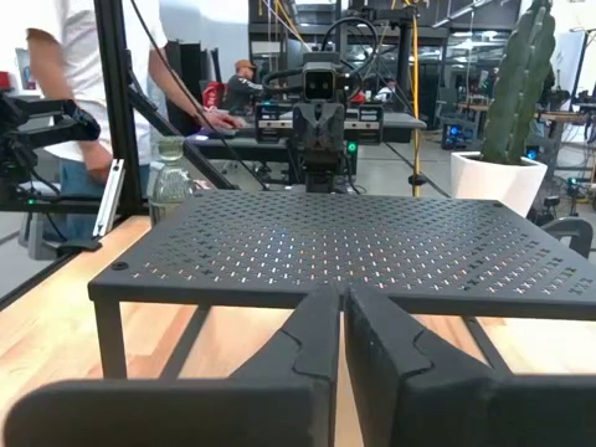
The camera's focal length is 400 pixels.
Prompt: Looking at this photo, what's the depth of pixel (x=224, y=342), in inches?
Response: 16.1 inches or so.

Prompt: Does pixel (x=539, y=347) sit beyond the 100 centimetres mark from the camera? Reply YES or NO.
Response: NO.

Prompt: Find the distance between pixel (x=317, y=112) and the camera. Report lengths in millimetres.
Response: Pixel (x=317, y=112) sits about 558 millimetres away.

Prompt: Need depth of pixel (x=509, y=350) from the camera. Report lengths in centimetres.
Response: The camera is 40.4 centimetres from pixel (x=509, y=350).

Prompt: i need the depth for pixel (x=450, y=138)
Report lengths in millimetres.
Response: Somewhere near 5071 millimetres.

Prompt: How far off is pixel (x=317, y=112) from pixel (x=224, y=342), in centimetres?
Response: Straight line: 32.8 centimetres.

